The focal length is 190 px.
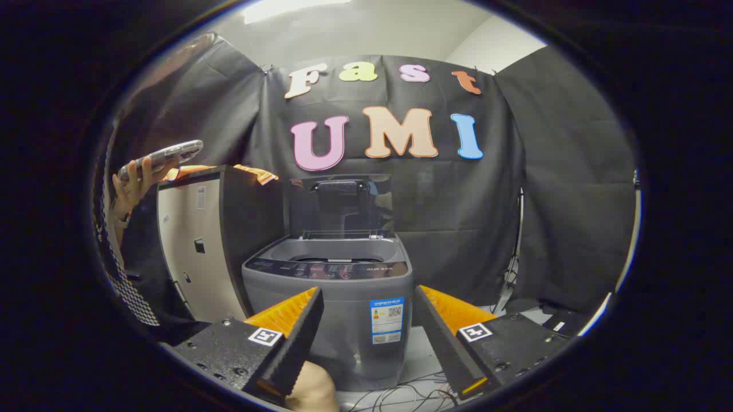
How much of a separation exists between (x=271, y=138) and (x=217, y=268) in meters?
0.812

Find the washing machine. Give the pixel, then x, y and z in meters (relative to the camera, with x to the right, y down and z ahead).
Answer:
[329,309], at (-0.076, 0.202, 0.295)

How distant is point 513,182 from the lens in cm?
77.2

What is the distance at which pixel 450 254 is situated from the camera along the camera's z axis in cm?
80.9

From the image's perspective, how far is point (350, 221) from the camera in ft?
1.958

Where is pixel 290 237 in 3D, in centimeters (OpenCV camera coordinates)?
(-27.1, 9.0, 58.1)

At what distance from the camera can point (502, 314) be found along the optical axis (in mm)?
807

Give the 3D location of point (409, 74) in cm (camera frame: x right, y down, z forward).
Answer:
(21.1, -88.8, 74.6)

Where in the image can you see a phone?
(164, 156)

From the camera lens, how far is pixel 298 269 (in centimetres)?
34.1

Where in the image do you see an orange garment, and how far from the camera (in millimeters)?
(261,174), 447 millimeters

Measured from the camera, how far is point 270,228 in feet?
1.677

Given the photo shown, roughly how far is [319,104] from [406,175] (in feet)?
2.012

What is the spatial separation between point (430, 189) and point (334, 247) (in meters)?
0.503

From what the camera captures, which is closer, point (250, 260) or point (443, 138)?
point (250, 260)

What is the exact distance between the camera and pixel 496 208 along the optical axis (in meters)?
0.786

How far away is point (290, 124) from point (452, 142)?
32.16 inches

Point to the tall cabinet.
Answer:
(200, 240)

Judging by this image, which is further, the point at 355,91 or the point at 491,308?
the point at 491,308

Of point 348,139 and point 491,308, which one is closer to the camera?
point 348,139

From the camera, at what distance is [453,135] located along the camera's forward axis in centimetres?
75.9
